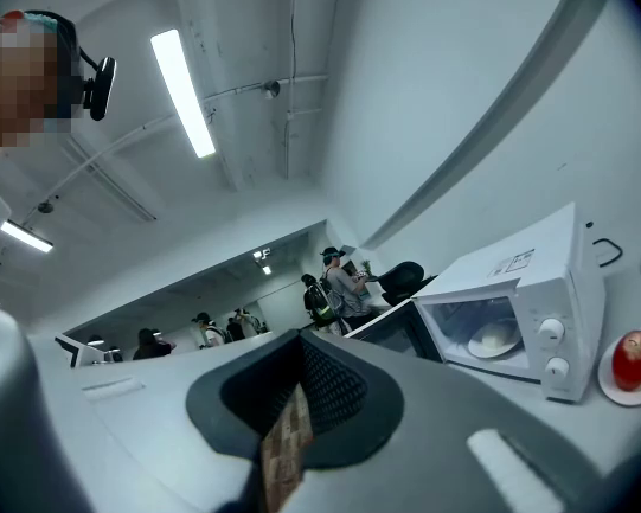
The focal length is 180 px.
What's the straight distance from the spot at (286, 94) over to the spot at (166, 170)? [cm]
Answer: 187.4 centimetres.
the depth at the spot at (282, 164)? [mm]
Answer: 2674 millimetres.
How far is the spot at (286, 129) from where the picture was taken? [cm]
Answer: 194.8 centimetres.
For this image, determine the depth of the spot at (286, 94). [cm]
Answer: 148.9 centimetres.
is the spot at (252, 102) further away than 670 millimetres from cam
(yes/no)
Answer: Yes.
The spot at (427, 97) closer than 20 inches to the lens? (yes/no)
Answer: No.
